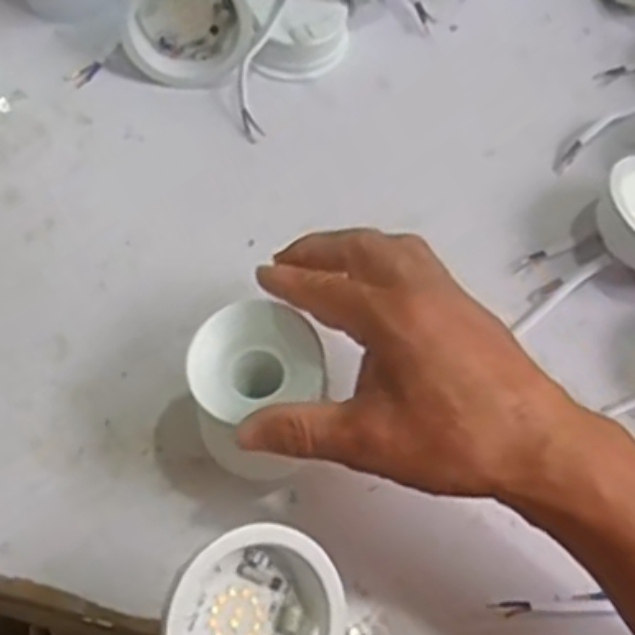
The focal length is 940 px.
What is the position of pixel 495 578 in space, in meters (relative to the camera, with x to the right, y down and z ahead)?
(0.082, 0.121, 0.436)

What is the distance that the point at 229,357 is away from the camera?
39.9 centimetres

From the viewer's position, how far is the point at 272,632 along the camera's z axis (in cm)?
35.1

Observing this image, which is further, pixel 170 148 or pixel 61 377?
pixel 170 148

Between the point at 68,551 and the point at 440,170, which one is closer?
the point at 68,551

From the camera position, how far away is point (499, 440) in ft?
1.102

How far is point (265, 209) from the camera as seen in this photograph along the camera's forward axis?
1.726 ft

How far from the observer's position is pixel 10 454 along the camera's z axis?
1.415 ft

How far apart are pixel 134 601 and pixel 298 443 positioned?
0.380 feet

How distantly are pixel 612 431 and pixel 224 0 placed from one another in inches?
12.84

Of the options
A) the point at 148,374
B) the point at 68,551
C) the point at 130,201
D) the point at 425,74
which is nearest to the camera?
the point at 68,551

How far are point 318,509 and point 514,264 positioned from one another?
0.579 feet

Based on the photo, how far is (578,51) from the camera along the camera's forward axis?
61.4 centimetres

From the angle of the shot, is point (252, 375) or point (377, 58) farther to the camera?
point (377, 58)

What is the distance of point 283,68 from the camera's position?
1.842ft

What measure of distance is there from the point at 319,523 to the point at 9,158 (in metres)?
0.262

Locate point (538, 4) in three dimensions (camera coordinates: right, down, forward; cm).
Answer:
(13.5, -19.2, 62.7)

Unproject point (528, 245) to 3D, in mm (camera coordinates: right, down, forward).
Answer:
(112, -37, 527)

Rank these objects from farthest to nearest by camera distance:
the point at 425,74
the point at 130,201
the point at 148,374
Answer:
the point at 425,74 → the point at 130,201 → the point at 148,374

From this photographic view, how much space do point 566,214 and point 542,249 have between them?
29 mm

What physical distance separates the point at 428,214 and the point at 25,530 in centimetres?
27.4

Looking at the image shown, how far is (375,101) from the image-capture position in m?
0.572

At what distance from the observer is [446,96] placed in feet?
1.895
